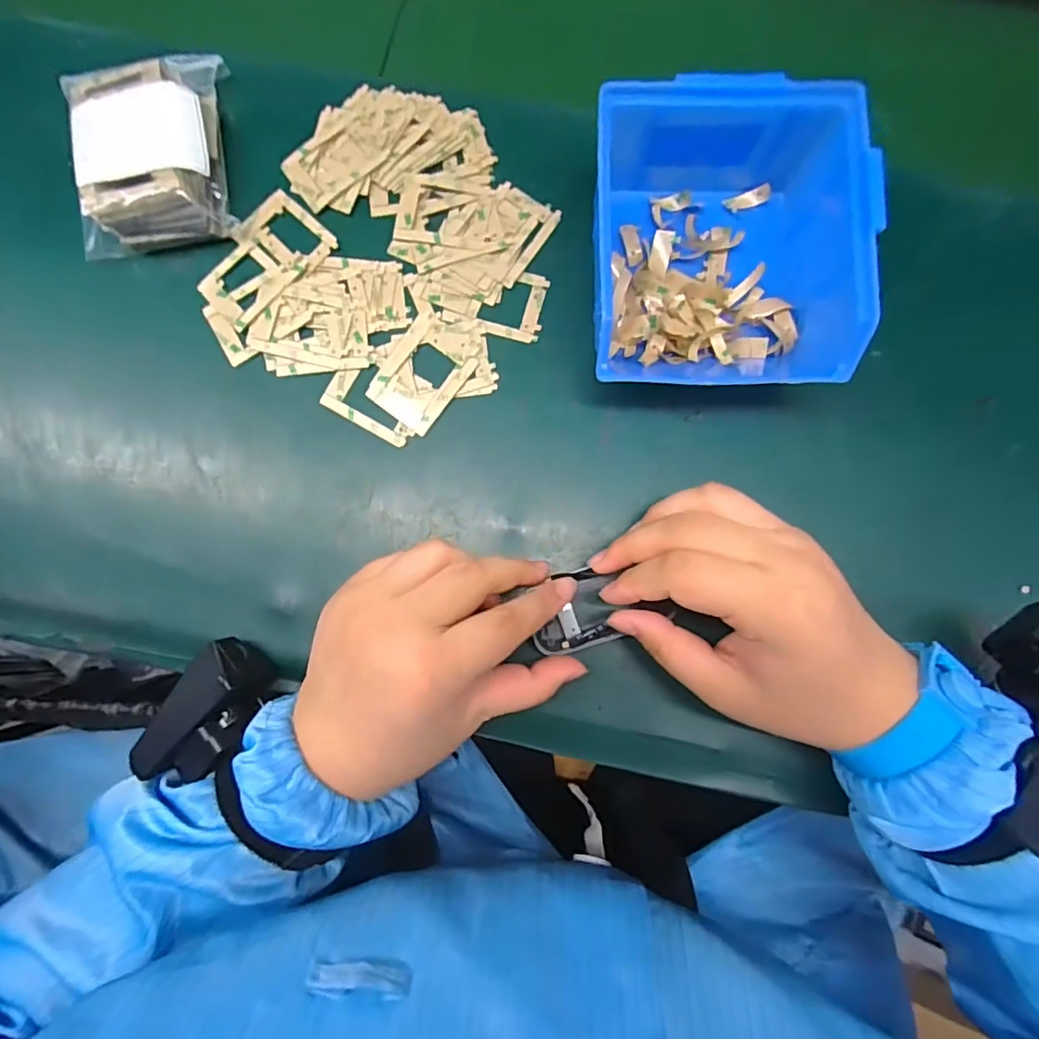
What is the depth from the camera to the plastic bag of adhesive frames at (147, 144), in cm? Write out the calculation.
Edge pixels: (140, 61), (169, 249)
Actual size parallel to the image plane ≈ 10.7 cm
Size in the image = sqrt((169 - 140)^2 + (249 - 61)^2) = 190 px
Focal length ≈ 550 px
Distance = focal length * actual size / size in the image = 550 * 10.7 / 190 = 31.0 cm
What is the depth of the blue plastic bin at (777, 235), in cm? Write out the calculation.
Edge pixels: (740, 75), (740, 385)
Actual size parallel to the image plane ≈ 15.5 cm
Size in the image = 385 - 75 = 310 px
Distance = focal length * actual size / size in the image = 550 * 15.5 / 310 = 27.5 cm
